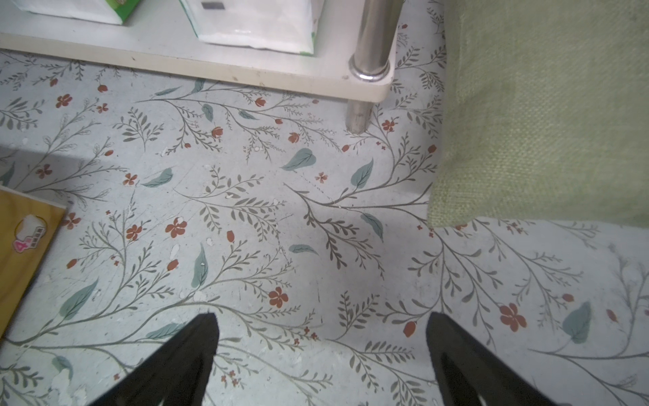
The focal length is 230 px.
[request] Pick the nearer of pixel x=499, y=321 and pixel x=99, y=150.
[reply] pixel x=499, y=321
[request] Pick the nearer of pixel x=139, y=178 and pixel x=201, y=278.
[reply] pixel x=201, y=278
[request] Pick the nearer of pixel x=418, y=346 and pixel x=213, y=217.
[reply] pixel x=418, y=346
